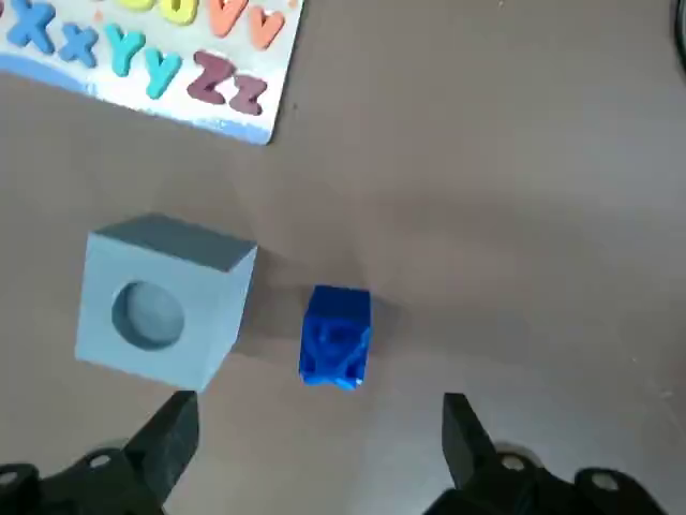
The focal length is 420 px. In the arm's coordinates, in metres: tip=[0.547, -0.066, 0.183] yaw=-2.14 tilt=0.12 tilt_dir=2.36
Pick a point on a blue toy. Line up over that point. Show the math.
Blue toy: at (337, 335)
Where the gripper would land: (344, 270)
Error right in the image ≈ -0.003 m
Error up in the image ≈ -0.025 m
Image right, in the arm's axes = (cos(yaw), sin(yaw)) = (cos(-2.14), sin(-2.14)) = (-0.539, -0.842)
Image up, in the arm's axes = (-sin(yaw), cos(yaw)) = (0.842, -0.539)
Move = error right × image right + error up × image up = -0.003 × (-0.539, -0.842) + (-0.025) × (0.842, -0.539) = (-0.019, 0.016) m
Target = tip + move = (0.547, -0.066) + (-0.019, 0.016) = (0.528, -0.050) m
Distance to move = √((-0.019)² + 0.016²) = 0.025 m
Lined up already (within 0.02 m)? 0.025 ≥ 0.02, so no
